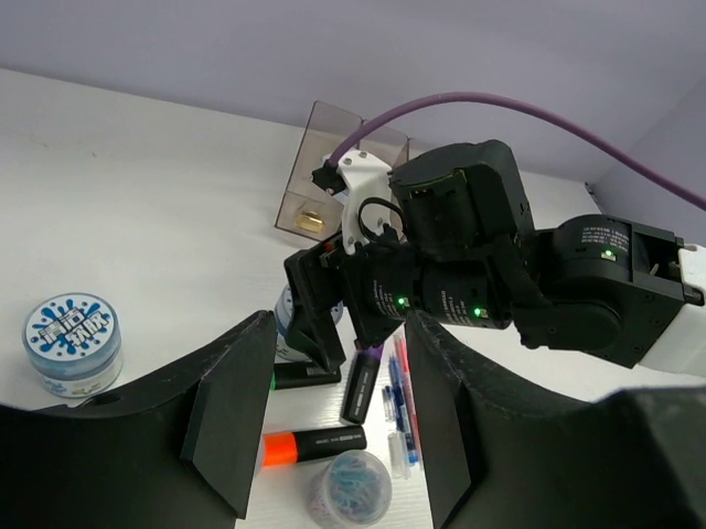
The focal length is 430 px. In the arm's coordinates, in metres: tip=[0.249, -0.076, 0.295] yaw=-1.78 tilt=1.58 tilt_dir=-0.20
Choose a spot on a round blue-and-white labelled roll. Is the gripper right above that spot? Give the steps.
Round blue-and-white labelled roll: at (72, 331)
Spot straight below the gripper: (233, 498)
Offset right in the image ≈ -0.147 m
Offset up in the image ≈ 0.089 m
Image right, in the arm's axes = (cos(yaw), sin(yaw)) = (cos(-1.78), sin(-1.78)) = (-0.208, -0.978)
Image up, in the arm's axes = (-sin(yaw), cos(yaw)) = (0.978, -0.208)
Move = offset right * image right + offset up * image up = -0.147 * (-0.208, -0.978) + 0.089 * (0.978, -0.208) = (0.118, 0.125) m
Target = tip + move = (0.249, -0.076) + (0.118, 0.125) = (0.367, 0.049) m
Length of the move = sqrt(0.118^2 + 0.125^2) = 0.172 m
Lined up (within 0.02 m)? 0.172 >= 0.02, so no
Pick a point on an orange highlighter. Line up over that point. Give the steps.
Orange highlighter: at (307, 445)
Spot straight below the gripper: (233, 498)
Offset right in the image ≈ 0.057 m
Offset up in the image ≈ 0.045 m
Image right, in the arm's axes = (cos(yaw), sin(yaw)) = (cos(-1.78), sin(-1.78)) = (-0.208, -0.978)
Image up, in the arm's axes = (-sin(yaw), cos(yaw)) = (0.978, -0.208)
Move = offset right * image right + offset up * image up = 0.057 * (-0.208, -0.978) + 0.045 * (0.978, -0.208) = (0.032, -0.065) m
Target = tip + move = (0.249, -0.076) + (0.032, -0.065) = (0.281, -0.141) m
Length of the move = sqrt(0.032^2 + (-0.065)^2) = 0.072 m
Lined up already (within 0.02 m)? 0.072 >= 0.02, so no
